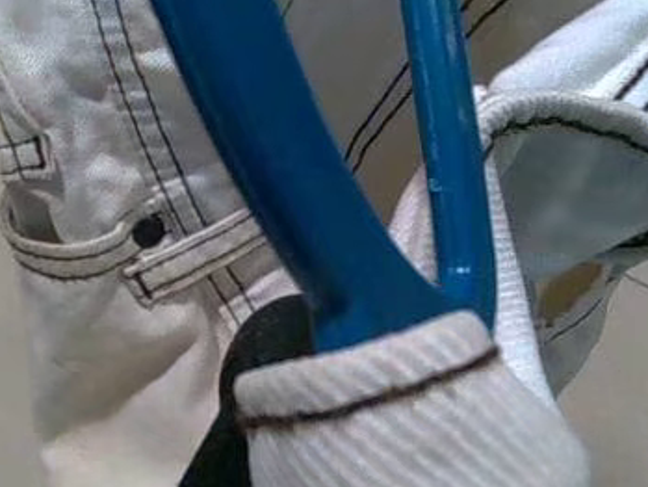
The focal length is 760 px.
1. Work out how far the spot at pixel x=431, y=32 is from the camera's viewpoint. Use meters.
approximately 0.072 m
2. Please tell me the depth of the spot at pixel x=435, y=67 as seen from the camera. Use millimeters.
approximately 71 mm
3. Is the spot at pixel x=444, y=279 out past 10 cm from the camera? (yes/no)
no
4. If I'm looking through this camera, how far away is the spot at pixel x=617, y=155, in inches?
approximately 4.1 in
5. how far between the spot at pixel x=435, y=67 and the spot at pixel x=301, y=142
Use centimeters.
approximately 1.7 cm
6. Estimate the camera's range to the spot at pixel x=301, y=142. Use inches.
approximately 2.4 in
